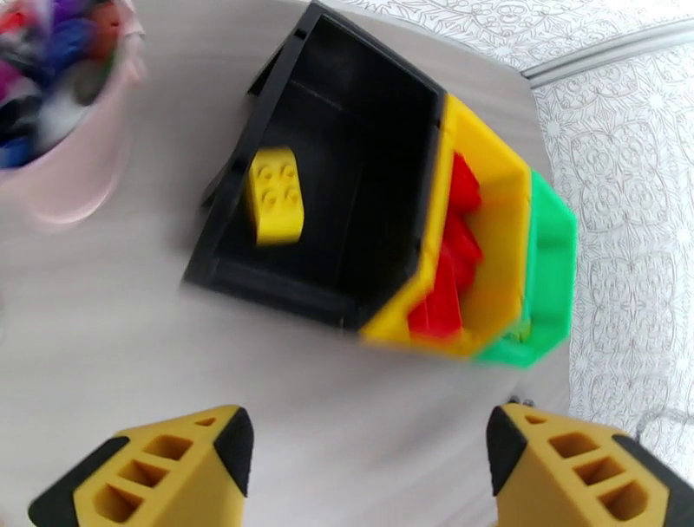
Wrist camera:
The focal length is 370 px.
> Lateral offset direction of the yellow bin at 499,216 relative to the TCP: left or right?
Right
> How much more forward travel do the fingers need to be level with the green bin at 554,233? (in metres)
~0.287 m
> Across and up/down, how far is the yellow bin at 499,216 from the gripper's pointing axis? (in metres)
0.125 m to the right; 0.026 m down
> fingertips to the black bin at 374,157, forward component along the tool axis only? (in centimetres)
~22.0 cm
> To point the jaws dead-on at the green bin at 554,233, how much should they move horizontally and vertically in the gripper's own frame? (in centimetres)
22.7 cm to the right; 6.6 cm down
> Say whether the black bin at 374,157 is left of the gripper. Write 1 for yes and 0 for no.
0
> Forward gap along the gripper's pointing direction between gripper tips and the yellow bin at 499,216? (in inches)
~9.1 in
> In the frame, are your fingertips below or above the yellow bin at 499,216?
Below
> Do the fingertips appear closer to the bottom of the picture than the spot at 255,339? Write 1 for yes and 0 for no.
1
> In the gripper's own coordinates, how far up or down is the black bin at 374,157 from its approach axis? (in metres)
0.026 m up
